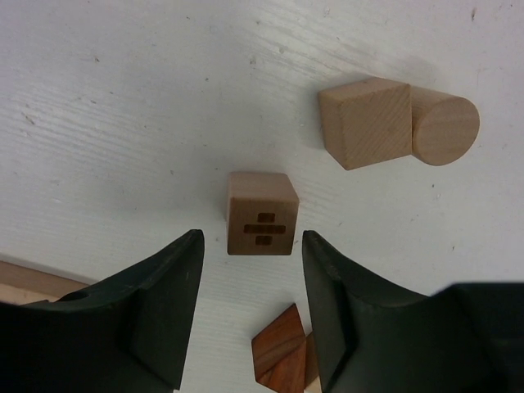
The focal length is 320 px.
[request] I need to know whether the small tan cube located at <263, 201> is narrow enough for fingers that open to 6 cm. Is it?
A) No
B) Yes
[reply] B
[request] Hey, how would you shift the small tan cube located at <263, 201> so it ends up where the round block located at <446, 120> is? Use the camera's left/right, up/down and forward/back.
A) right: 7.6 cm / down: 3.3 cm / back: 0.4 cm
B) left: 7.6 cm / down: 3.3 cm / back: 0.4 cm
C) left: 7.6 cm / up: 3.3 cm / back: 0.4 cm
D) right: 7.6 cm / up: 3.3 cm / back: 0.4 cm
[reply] D
